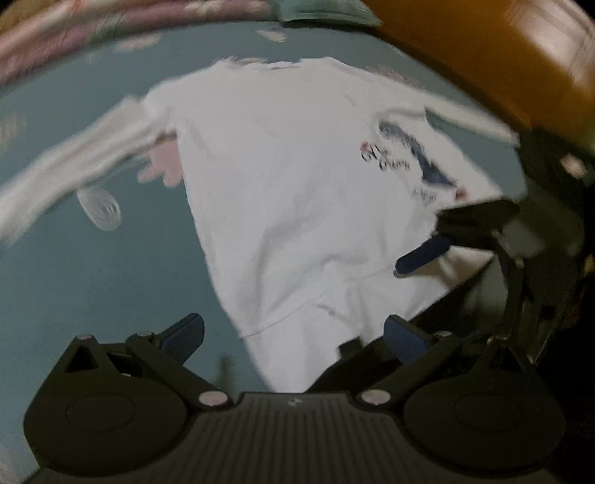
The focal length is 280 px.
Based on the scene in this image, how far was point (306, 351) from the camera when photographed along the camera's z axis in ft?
0.622

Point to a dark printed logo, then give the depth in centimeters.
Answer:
(431, 172), 34.0 centimeters

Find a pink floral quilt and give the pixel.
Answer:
[74,29]

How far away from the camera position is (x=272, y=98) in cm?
36.0

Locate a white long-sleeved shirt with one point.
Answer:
(297, 186)

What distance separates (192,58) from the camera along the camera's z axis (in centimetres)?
43.3

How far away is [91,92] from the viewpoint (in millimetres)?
333

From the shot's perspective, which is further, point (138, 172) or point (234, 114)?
point (234, 114)

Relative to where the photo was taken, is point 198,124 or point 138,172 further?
point 198,124

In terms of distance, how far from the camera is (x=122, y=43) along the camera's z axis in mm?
485

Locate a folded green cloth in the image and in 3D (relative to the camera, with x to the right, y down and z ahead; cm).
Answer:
(327, 15), at (11.0, -78.4, 66.6)

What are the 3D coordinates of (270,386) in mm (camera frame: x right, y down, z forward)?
(-16, 92, 172)

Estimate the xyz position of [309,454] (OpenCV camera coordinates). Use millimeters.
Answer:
(3, 36, 40)

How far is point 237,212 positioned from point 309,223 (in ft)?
0.216

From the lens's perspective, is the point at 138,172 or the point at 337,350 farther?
the point at 138,172

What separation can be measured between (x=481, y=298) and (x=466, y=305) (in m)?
0.028

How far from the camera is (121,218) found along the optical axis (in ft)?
0.715

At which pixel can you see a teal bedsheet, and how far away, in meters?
(93, 279), 0.183 meters

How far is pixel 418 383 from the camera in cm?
6.1

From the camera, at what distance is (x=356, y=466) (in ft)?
0.117

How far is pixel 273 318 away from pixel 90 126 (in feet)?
1.192

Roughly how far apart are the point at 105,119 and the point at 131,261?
23.1 centimetres
